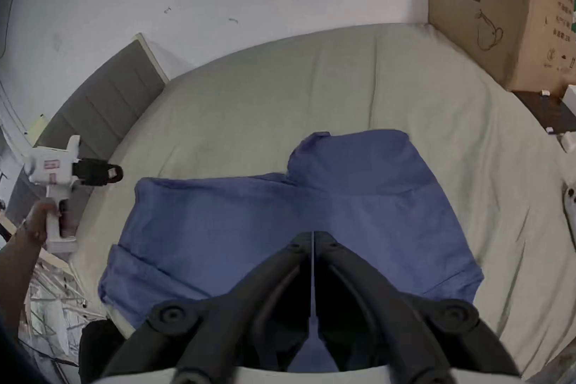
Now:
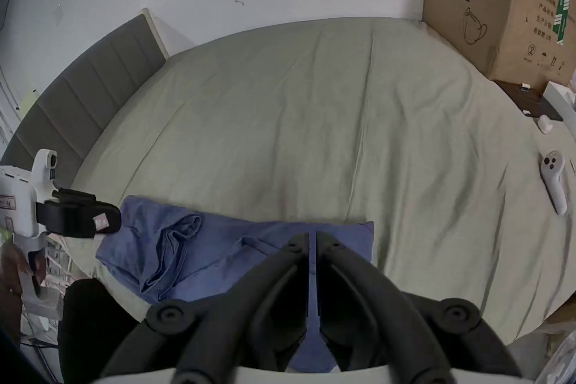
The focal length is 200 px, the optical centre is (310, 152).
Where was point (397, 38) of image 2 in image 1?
[403, 48]
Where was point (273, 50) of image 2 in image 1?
[269, 73]
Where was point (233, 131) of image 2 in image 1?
[226, 180]
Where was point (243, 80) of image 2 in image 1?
[237, 113]
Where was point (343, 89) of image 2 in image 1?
[345, 123]
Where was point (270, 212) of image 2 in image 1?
hidden
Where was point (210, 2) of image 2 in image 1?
[204, 22]
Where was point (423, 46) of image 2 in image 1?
[432, 56]
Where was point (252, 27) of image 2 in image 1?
[249, 45]
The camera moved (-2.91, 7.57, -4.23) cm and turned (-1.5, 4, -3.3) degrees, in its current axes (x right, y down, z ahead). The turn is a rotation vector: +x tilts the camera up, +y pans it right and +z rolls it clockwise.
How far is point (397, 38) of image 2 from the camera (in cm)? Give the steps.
In image 1: (403, 48)
Lens distortion: too large to triangulate
Estimated depth ≈ 59.8 cm
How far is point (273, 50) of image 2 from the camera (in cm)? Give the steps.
In image 1: (269, 73)
Lens distortion: too large to triangulate
Estimated depth ≈ 62.8 cm
